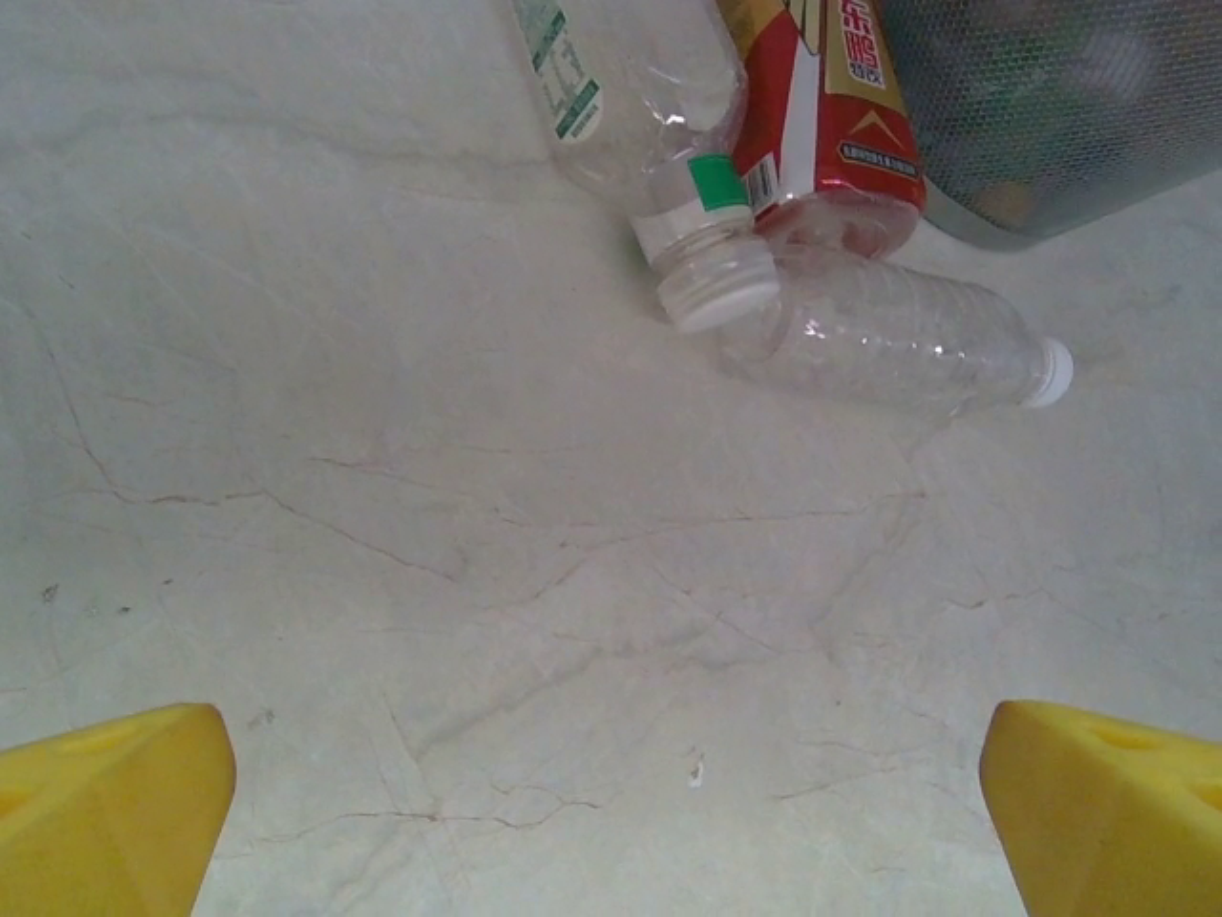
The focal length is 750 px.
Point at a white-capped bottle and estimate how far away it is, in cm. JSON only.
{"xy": [638, 81], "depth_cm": 23.9}
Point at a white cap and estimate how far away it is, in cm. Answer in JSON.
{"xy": [1058, 362], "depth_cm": 31.6}
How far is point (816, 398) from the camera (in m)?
0.310
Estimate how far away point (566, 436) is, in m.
0.255
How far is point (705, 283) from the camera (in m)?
0.248
